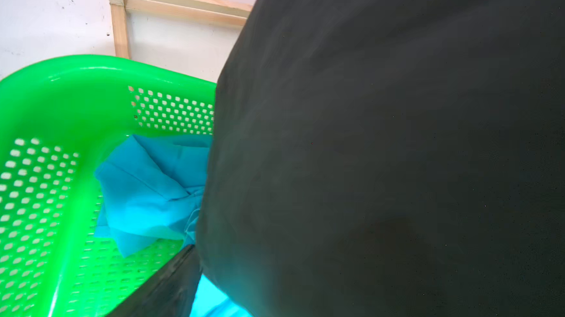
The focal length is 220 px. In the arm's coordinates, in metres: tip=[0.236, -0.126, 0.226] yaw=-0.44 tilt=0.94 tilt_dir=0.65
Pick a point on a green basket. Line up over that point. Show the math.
Green basket: at (68, 107)
Going straight down, the gripper lands at: (212, 229)
Offset right in the picture: about -0.130 m
Offset up in the picture: about 0.090 m
Picture right, in the arm's axes = (cos(yaw), sin(yaw)) = (cos(-0.44), sin(-0.44)) = (0.905, -0.426)
Picture up, in the arm's axes = (-sin(yaw), cos(yaw)) = (0.426, 0.905)
Move = offset right * picture right + offset up * picture up = -0.130 * (0.905, -0.426) + 0.090 * (0.426, 0.905) = (-0.079, 0.137) m
New position = tip + move = (0.236, -0.126) + (-0.079, 0.137) = (0.157, 0.011) m
Length of the move = sqrt((-0.079)^2 + 0.137^2) = 0.158 m
Lined up already (within 0.02 m)? 0.158 >= 0.02, so no
